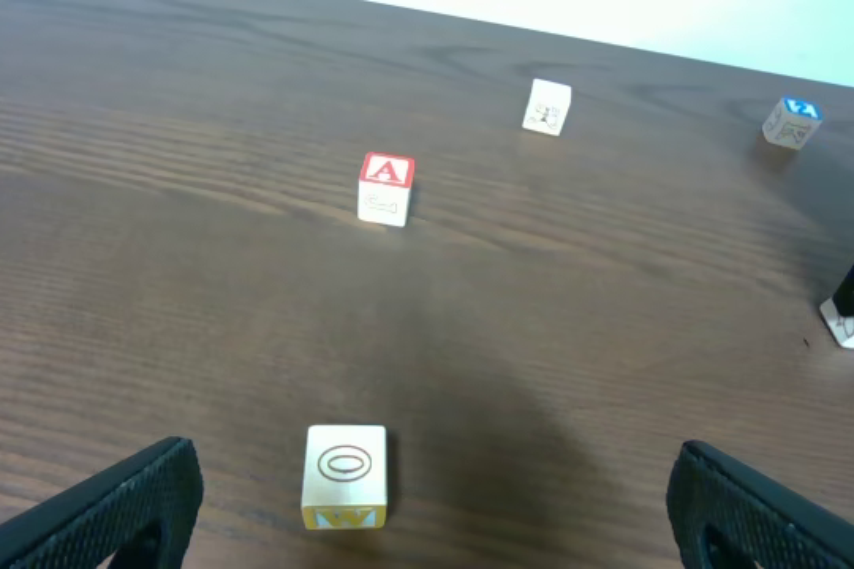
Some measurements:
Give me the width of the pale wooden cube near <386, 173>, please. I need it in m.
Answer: 0.03
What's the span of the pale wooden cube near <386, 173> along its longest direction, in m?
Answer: 0.04
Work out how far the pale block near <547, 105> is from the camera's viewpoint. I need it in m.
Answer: 0.39
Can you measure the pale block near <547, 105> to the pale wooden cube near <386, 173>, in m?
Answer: 0.17
